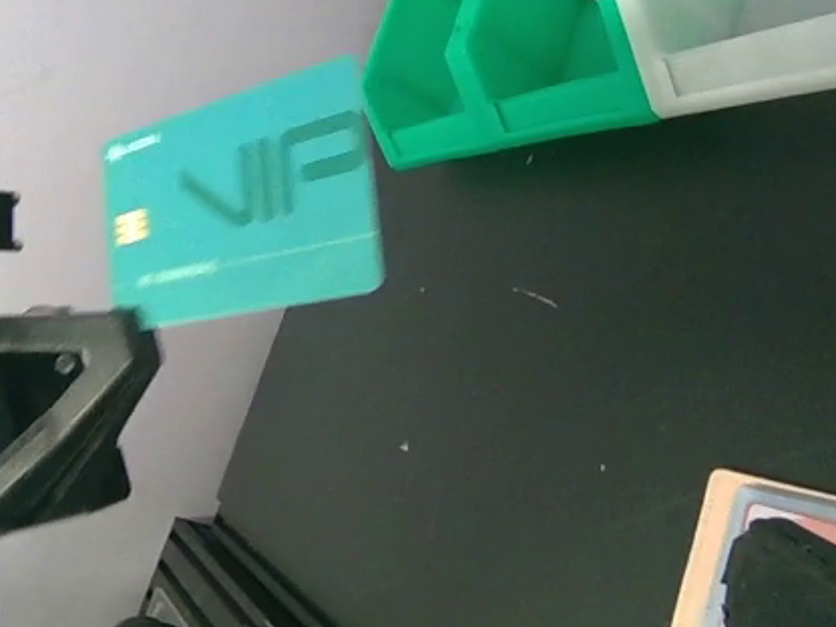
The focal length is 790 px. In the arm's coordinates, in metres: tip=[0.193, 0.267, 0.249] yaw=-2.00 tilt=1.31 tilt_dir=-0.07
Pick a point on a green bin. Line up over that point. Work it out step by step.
Green bin: pixel (497, 55)
Where the gripper would land: right of the picture
Error right in the picture ≈ -0.098 m
Error up in the picture ≈ 0.375 m
Picture right, in the arm's axes = (cos(yaw), sin(yaw)) = (cos(-2.00), sin(-2.00)) = (-0.416, -0.909)
Picture up, in the arm's axes = (-sin(yaw), cos(yaw)) = (0.909, -0.416)
Move = error right · picture right + error up · picture up = -0.098 · (-0.416, -0.909) + 0.375 · (0.909, -0.416) = (0.382, -0.067) m
New position = tip + move = (0.193, 0.267) + (0.382, -0.067) = (0.575, 0.200) m
Distance to move = √(0.382² + (-0.067)²) = 0.388 m
Lined up before the move (within 0.02 m)? 0.388 ≥ 0.02, so no
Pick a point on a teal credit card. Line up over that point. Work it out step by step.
Teal credit card: pixel (244, 212)
Where the gripper would land: right of the picture
Error right in the picture ≈ -0.048 m
Error up in the picture ≈ 0.099 m
Picture right, in the arm's axes = (cos(yaw), sin(yaw)) = (cos(-2.00), sin(-2.00)) = (-0.416, -0.909)
Picture up, in the arm's axes = (-sin(yaw), cos(yaw)) = (0.909, -0.416)
Move = error right · picture right + error up · picture up = -0.048 · (-0.416, -0.909) + 0.099 · (0.909, -0.416) = (0.110, 0.002) m
New position = tip + move = (0.193, 0.267) + (0.110, 0.002) = (0.303, 0.269) m
Distance to move = √(0.110² + 0.002²) = 0.110 m
Lined up before the move (within 0.02 m)? 0.110 ≥ 0.02, so no
